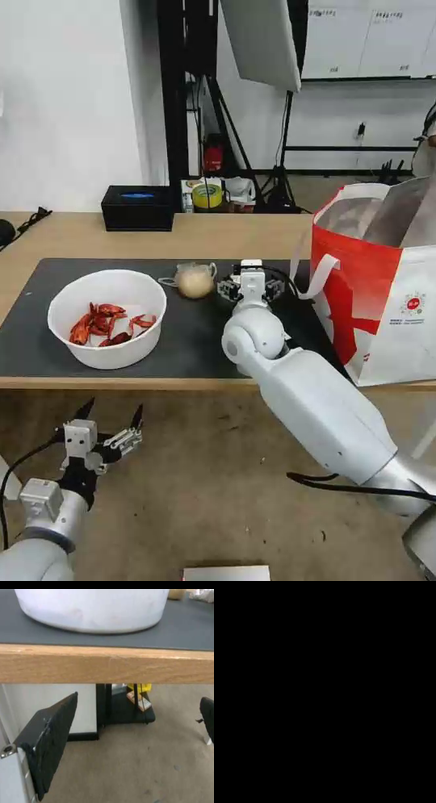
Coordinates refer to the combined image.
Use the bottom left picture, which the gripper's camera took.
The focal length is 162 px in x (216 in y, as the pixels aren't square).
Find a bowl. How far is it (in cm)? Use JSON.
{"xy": [93, 603], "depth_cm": 14.1}
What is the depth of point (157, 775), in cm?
93.4
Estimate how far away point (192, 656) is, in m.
0.156
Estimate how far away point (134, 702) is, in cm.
128.3
